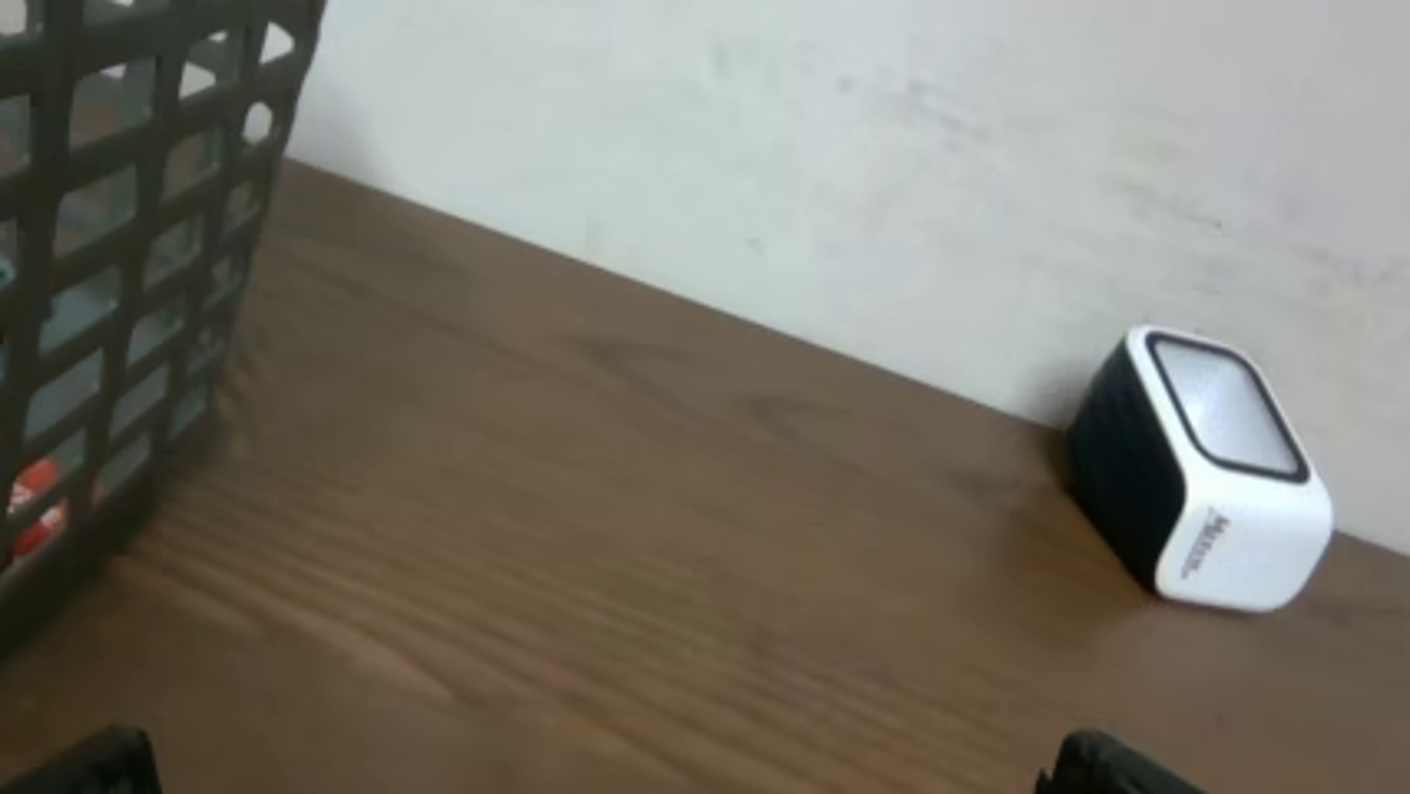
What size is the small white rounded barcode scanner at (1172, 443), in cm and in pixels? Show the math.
True size ~ 13.6 cm
Edge pixels: (1109, 360), (1290, 596)
Size in the image = sqrt((1290 - 1109)**2 + (596 - 360)**2) = 297 px
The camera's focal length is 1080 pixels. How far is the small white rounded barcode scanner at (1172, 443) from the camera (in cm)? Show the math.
Distance from the camera = focal length * true size / size in the image = 1080 * 13.6 / 297 = 49.5 cm
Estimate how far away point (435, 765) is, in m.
0.300
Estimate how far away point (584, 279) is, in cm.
59.9
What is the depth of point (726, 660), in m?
0.373
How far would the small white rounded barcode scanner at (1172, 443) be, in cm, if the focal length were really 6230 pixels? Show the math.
Distance from the camera = focal length * true size / size in the image = 6230 * 13.6 / 297 = 285.3 cm
